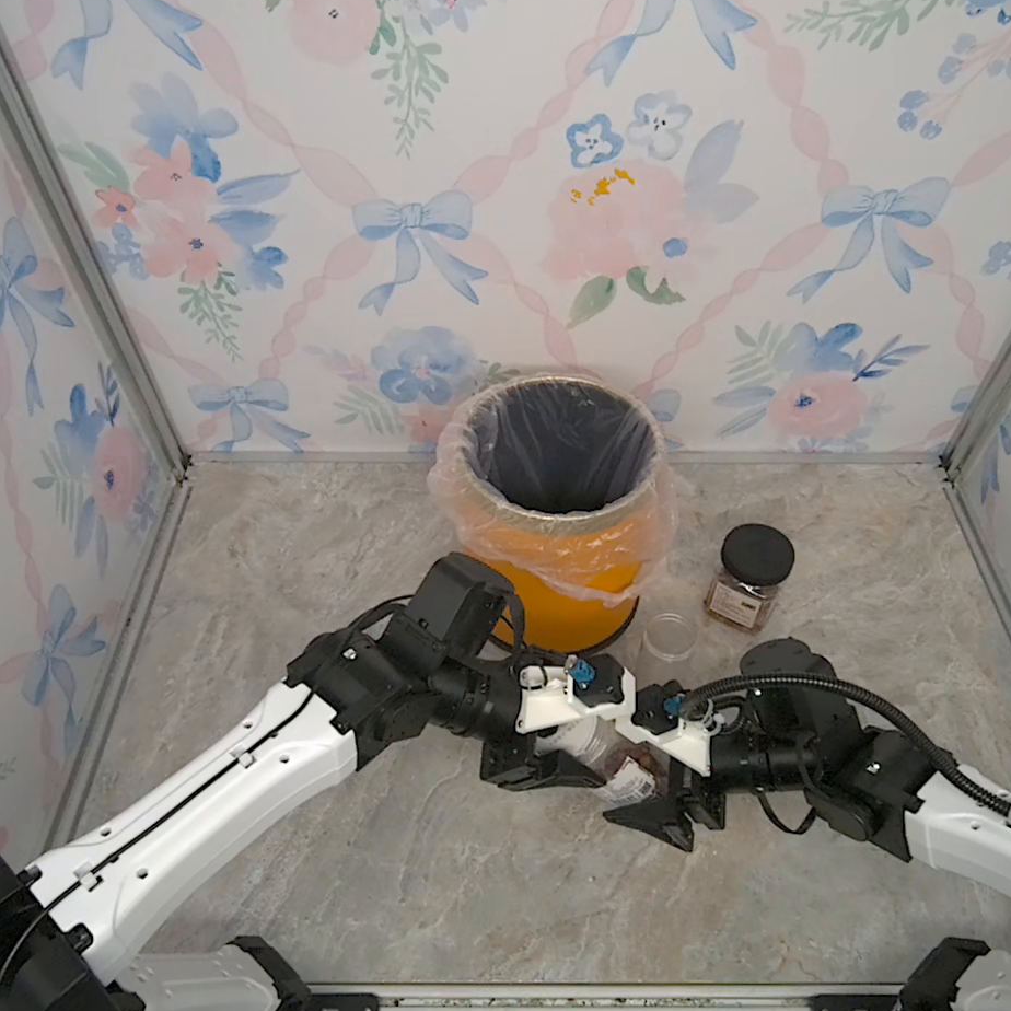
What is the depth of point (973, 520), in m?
1.224
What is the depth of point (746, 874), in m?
0.859
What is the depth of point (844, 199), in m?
0.963
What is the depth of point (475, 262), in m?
1.025
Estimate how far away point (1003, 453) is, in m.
1.173
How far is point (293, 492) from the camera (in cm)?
119.5
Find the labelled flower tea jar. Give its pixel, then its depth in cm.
(757, 554), 99.2 cm
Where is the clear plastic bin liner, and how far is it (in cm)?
(527, 472), 102.9 cm
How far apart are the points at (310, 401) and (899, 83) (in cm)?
82.6
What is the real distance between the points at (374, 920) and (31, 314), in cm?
76.2
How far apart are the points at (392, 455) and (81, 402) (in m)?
0.420
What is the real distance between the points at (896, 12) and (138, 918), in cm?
100.1
